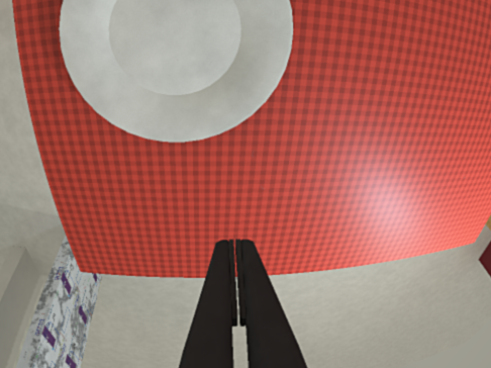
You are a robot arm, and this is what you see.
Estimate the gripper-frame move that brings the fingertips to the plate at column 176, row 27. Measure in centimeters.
About 4.4 cm left, 5.6 cm up and 20.5 cm forward.
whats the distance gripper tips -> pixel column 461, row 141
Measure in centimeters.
Estimated at 41.5 cm.
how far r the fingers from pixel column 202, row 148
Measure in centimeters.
22.3 cm.
